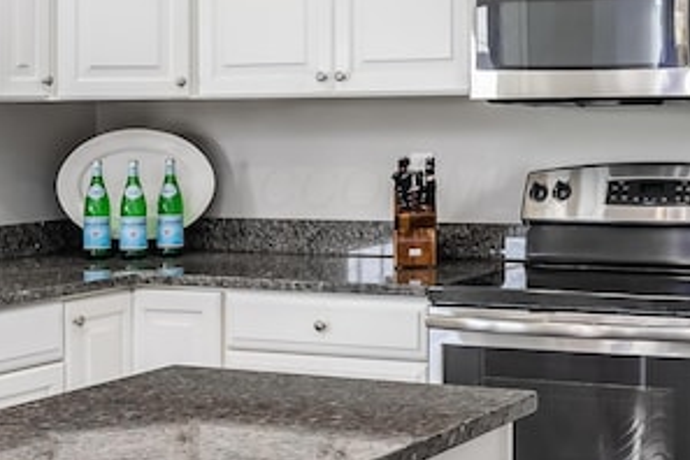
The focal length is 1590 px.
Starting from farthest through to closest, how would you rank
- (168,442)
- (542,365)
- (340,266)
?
(340,266) → (542,365) → (168,442)

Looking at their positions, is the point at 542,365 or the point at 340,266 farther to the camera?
the point at 340,266

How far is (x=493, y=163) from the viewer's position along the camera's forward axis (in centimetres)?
413

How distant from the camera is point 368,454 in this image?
1.76 m

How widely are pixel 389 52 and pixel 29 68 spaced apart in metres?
0.90

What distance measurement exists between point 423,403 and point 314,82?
78.3 inches

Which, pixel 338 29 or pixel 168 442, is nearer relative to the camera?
pixel 168 442

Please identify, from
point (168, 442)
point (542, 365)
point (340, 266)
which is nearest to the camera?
point (168, 442)

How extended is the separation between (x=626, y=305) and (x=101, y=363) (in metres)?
1.27

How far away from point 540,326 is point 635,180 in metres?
0.68

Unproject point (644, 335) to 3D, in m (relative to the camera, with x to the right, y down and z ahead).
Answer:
(0.62, 0.22, 3.26)

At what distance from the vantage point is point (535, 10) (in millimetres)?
3614

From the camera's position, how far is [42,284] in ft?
12.0

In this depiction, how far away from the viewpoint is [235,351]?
12.4 ft

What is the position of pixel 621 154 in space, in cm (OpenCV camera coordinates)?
(69, -19, 396)

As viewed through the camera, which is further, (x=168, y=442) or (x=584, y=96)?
(x=584, y=96)

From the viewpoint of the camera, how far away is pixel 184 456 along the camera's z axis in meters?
1.76

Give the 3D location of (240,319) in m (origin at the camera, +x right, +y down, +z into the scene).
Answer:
(-0.25, 0.21, 3.78)

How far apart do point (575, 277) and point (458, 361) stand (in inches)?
16.4

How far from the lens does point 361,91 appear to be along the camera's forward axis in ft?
12.8

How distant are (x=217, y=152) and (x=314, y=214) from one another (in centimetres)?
35

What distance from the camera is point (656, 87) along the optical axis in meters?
3.47

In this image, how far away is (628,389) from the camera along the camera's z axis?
10.8ft
